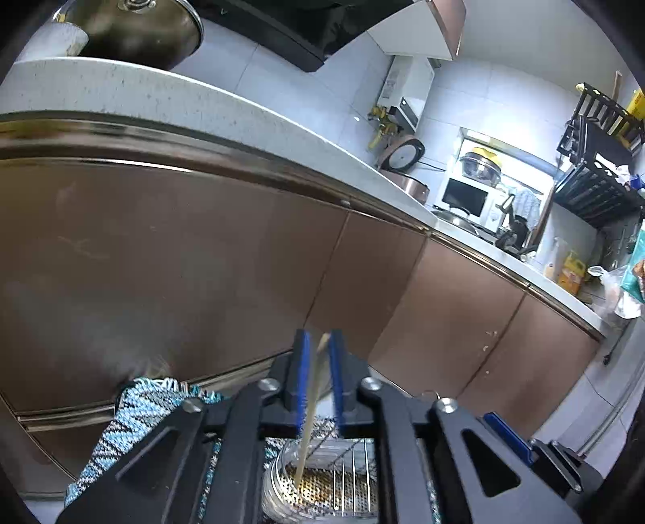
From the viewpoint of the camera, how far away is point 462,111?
1158mm

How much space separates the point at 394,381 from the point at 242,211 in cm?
101.1

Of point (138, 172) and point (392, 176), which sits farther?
point (392, 176)

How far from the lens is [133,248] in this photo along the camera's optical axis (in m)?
0.180

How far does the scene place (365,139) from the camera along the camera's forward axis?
1204 millimetres

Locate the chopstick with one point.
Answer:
(311, 407)

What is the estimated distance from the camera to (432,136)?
4.266 feet

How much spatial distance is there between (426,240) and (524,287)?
0.431 meters

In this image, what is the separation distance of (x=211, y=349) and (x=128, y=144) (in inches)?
11.20

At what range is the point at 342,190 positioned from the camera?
368 mm

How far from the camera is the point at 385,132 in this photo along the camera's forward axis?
1.230m

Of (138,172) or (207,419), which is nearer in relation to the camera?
(207,419)

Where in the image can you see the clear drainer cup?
[323, 488]

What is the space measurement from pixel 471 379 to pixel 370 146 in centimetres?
127.4

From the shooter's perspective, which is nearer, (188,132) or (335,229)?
(188,132)

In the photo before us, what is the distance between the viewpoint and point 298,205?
0.317 m

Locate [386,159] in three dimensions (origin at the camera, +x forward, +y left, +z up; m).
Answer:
(1.248, -0.375, 0.626)

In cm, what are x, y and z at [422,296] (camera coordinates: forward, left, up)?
(91.1, -40.4, -9.8)

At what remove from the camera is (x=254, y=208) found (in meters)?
0.268
